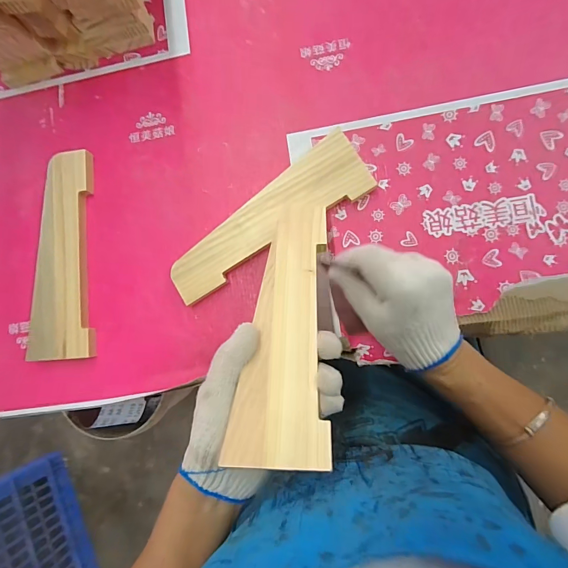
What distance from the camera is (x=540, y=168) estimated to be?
0.371 meters

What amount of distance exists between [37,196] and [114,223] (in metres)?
0.106

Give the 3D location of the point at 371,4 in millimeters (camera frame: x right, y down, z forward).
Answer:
(102, -326, 407)

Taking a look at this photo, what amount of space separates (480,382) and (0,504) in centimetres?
130.7

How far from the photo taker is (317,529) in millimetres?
206

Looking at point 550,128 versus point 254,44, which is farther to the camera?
point 254,44

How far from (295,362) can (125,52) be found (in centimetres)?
42.9

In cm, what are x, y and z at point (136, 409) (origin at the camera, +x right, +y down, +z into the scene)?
(-35.7, 30.3, 84.3)

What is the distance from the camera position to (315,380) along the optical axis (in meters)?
0.271

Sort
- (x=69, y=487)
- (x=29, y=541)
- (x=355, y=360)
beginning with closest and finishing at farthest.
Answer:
(x=355, y=360) < (x=29, y=541) < (x=69, y=487)

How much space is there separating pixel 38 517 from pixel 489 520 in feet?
4.451

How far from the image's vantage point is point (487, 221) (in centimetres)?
37.6

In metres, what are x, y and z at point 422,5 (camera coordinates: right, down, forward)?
(0.158, -0.317, 0.398)

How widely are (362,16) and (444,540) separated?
1.636 feet

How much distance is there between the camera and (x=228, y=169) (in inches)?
16.14

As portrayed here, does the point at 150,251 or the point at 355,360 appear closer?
the point at 355,360

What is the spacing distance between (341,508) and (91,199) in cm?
41.4

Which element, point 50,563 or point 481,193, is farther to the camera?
point 50,563

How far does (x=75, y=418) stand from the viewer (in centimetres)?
87.8

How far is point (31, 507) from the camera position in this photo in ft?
3.466

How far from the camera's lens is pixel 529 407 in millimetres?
300

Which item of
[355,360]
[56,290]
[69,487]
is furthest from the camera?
[69,487]

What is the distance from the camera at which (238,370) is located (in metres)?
0.276
